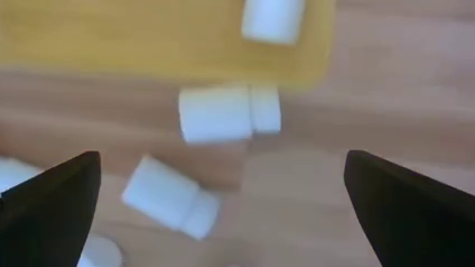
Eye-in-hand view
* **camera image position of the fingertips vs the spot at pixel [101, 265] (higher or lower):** Higher.
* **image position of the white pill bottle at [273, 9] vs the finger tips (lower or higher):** Higher.
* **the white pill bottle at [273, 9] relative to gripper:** Right 4.3 cm / up 2.9 cm / forward 14.6 cm.
